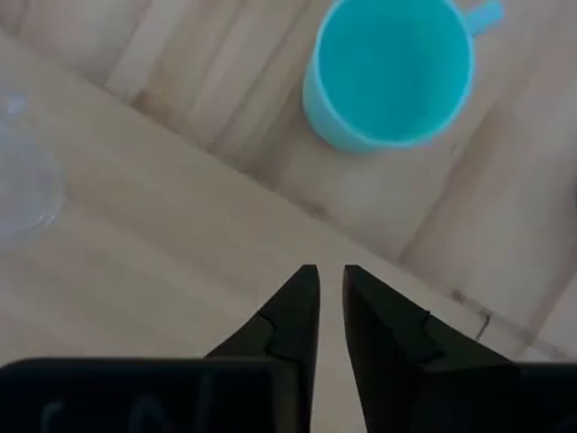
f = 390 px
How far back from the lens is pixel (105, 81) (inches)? 10.8 in.
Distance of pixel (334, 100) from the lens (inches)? 11.2 in.
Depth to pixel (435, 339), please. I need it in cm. 6.4 cm.
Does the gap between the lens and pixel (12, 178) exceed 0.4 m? No.
